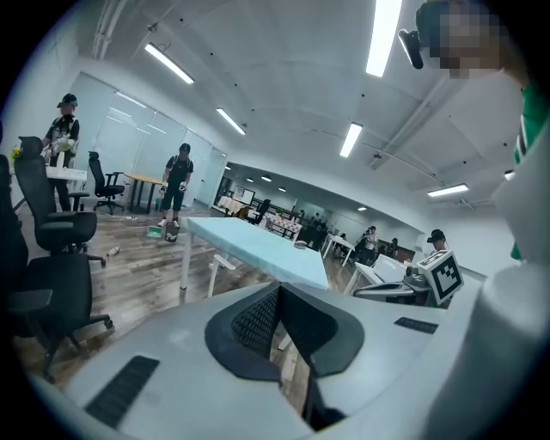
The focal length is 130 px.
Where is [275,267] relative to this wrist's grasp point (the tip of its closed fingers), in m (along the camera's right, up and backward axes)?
(-0.022, -0.248, -0.678)

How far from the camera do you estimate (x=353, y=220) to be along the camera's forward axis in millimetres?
4613

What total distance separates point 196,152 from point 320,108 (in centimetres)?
375.8

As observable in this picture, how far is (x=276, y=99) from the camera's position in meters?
2.570

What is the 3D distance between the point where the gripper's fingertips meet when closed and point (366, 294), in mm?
186

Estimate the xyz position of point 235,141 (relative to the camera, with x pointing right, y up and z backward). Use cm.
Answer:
(-167.5, 315.6, -461.1)

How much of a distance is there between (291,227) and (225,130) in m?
4.229

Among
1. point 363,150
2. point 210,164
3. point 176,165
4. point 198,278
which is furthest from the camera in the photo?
point 210,164

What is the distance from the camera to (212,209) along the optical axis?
4.934 meters

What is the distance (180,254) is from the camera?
1535mm

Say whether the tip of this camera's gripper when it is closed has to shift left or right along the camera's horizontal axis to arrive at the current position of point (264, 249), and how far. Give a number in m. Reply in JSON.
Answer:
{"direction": "left", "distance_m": 0.111}

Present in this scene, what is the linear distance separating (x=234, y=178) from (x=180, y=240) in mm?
4597

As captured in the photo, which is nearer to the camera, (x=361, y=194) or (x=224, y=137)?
(x=361, y=194)

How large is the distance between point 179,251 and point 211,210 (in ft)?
10.942

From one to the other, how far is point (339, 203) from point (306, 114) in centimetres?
331.9

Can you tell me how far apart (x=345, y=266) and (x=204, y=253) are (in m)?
4.027

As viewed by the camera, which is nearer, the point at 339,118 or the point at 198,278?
the point at 198,278

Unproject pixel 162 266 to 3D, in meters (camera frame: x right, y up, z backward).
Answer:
(-1.328, -0.545, -1.163)

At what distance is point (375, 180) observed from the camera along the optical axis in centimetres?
345.5

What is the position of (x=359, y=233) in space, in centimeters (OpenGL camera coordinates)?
(317.4, -52.2, -453.7)

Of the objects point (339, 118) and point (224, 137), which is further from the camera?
point (224, 137)

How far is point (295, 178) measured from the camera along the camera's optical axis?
408.5cm

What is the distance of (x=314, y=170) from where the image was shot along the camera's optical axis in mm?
3927

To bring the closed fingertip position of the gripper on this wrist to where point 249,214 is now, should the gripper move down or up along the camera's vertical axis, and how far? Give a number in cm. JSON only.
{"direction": "up", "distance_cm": 21.7}

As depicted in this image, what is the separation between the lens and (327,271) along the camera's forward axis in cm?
296.2

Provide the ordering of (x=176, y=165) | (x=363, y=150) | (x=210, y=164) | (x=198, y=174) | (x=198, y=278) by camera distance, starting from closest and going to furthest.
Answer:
(x=198, y=278) → (x=176, y=165) → (x=363, y=150) → (x=198, y=174) → (x=210, y=164)

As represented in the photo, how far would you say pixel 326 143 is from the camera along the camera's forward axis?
3632mm
